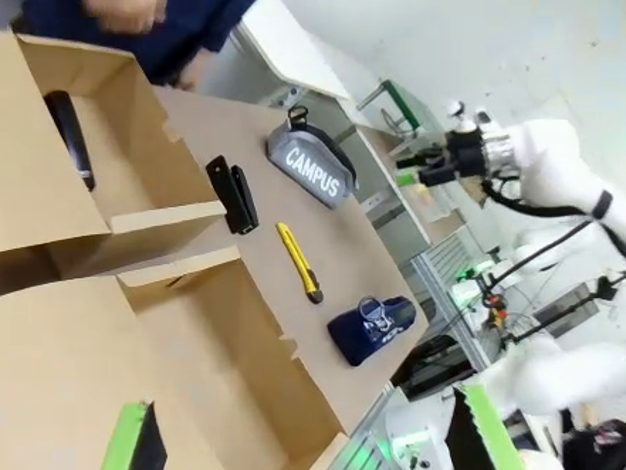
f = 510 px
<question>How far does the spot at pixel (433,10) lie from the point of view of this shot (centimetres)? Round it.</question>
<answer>342 centimetres.</answer>
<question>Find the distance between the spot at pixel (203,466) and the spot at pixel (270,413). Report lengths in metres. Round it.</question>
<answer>Estimated: 0.24 metres.</answer>
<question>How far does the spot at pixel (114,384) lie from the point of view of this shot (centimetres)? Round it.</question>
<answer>Approximately 31 centimetres.</answer>
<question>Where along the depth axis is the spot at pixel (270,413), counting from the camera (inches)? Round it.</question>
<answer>Roughly 22 inches from the viewpoint.</answer>
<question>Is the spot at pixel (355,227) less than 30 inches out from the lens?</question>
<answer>No</answer>
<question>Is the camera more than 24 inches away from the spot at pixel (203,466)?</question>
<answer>No</answer>
